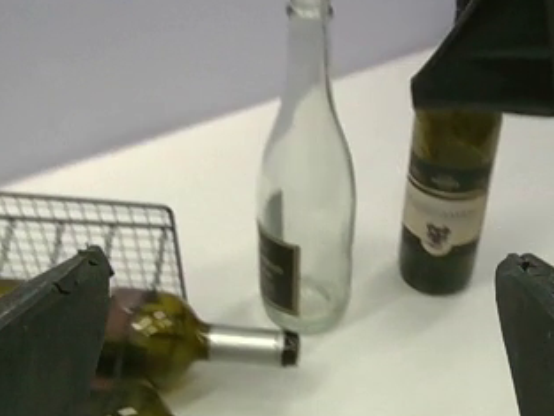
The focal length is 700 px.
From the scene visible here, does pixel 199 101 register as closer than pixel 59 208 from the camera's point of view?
No

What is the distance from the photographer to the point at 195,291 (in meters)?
0.674

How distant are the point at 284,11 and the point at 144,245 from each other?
1.237 ft

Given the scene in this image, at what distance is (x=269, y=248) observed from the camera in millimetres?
575

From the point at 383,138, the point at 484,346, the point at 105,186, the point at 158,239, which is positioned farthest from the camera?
the point at 383,138

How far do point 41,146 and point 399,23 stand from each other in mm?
548

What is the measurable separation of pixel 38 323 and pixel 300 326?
509 mm

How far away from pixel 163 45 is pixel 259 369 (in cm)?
42.6

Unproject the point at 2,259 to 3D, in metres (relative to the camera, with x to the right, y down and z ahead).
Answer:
(-0.252, 0.047, 0.662)

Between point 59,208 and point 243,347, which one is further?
point 59,208

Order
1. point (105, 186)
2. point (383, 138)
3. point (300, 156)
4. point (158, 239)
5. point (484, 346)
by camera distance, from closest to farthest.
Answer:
point (300, 156) → point (484, 346) → point (158, 239) → point (105, 186) → point (383, 138)

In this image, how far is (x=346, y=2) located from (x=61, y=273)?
0.890 meters

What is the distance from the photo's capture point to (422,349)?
0.607 metres

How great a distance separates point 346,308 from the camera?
648 mm

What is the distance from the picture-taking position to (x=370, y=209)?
0.766 m

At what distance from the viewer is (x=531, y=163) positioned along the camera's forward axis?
0.831m

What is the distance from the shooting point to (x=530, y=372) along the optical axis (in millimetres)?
124

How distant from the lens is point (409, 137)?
0.885 meters

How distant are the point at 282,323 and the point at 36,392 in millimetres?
510

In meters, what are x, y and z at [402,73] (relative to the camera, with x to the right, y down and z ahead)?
(0.190, -0.203, 1.029)

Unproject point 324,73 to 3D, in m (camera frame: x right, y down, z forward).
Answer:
(0.035, -0.098, 0.503)

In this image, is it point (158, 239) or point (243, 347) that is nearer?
point (243, 347)

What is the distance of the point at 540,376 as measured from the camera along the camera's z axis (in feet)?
0.386
